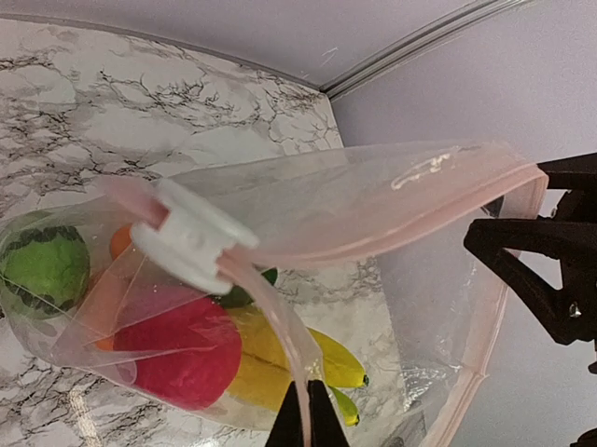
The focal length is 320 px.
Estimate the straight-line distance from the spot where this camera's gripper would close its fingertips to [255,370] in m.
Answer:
0.11

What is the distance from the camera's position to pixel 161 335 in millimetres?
158

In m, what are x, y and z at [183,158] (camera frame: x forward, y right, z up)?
(0.346, -0.142, 0.083)

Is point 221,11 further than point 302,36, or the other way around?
point 302,36

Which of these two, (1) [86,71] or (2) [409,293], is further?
(2) [409,293]

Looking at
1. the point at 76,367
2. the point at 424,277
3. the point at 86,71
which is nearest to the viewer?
the point at 76,367

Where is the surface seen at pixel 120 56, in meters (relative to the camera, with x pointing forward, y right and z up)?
(0.304, -0.228, 0.215)

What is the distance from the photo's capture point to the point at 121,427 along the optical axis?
214 mm

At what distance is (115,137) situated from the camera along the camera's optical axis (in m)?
0.29

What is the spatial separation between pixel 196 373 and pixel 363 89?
0.63 meters

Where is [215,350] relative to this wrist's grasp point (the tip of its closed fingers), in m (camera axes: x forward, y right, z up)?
(0.076, -0.052, -0.017)

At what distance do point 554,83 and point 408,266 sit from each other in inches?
17.33

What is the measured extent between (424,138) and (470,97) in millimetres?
120

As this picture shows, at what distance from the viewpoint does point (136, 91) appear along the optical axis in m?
0.31

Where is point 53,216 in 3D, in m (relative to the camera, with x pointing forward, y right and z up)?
(0.220, -0.224, 0.012)

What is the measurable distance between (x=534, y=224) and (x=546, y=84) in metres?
0.50

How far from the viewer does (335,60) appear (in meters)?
0.56

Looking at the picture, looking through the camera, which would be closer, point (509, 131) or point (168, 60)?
point (168, 60)

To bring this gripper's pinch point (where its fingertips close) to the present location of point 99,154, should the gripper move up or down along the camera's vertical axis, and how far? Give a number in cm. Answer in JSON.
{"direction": "up", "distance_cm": 13.0}

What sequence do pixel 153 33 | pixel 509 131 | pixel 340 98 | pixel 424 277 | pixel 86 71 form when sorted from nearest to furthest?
1. pixel 86 71
2. pixel 153 33
3. pixel 509 131
4. pixel 424 277
5. pixel 340 98

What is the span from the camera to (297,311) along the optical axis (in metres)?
0.41

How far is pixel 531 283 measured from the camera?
111 mm

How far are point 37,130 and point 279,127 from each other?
0.35m

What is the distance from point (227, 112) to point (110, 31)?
8.06 inches

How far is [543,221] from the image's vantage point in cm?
9.8

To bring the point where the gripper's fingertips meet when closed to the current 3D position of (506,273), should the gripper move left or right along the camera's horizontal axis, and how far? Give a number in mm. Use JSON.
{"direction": "right", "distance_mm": 86}

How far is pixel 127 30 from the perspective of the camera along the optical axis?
0.32m
